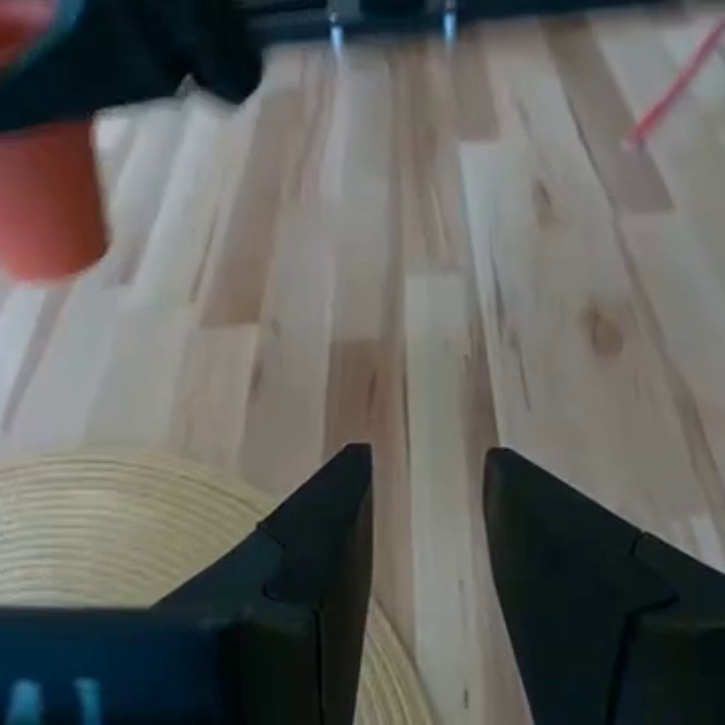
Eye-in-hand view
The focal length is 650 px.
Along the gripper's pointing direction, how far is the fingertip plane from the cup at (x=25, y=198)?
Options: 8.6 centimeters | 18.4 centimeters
18.4 centimeters

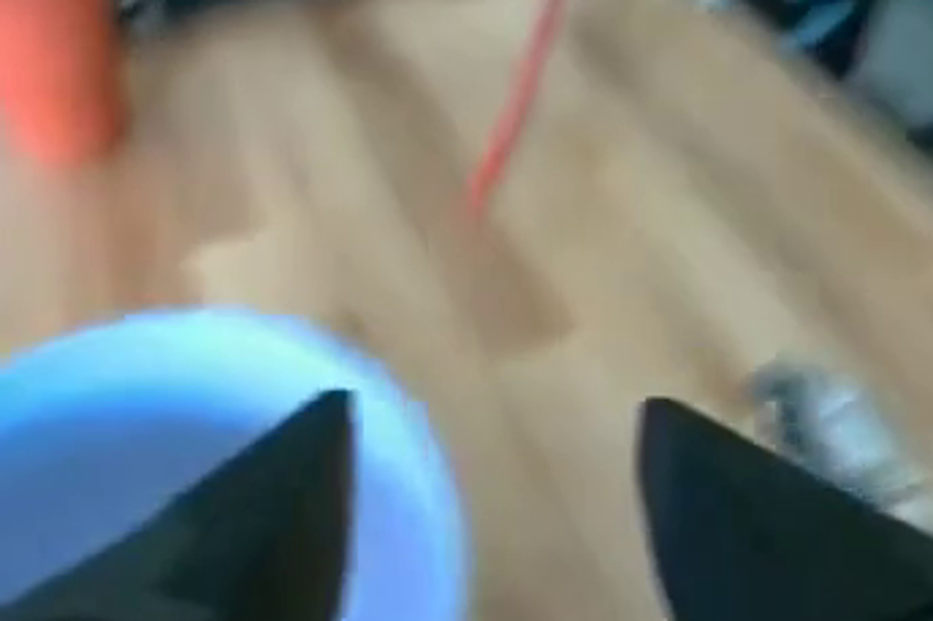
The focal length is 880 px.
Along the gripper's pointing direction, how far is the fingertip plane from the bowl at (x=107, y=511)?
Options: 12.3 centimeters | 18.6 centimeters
12.3 centimeters

